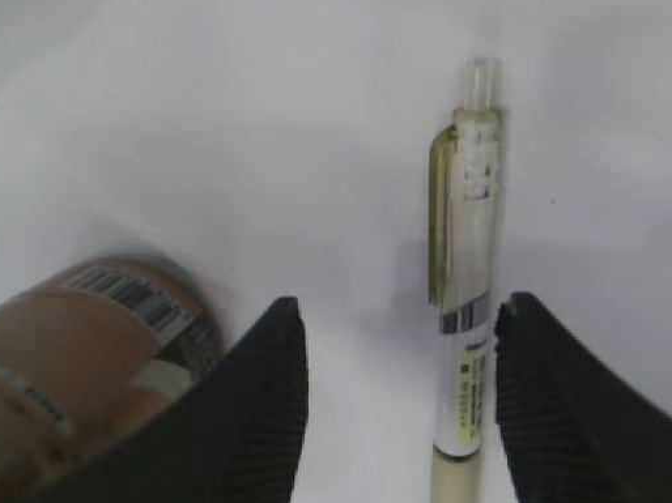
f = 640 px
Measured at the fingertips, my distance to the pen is 29 millimeters.
